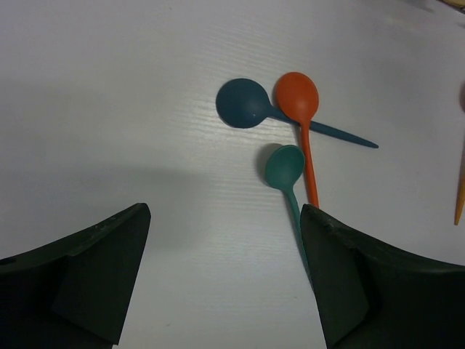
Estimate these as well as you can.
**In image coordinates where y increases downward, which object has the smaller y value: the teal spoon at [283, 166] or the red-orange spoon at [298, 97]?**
The red-orange spoon

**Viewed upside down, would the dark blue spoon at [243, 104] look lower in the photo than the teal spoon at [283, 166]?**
Yes

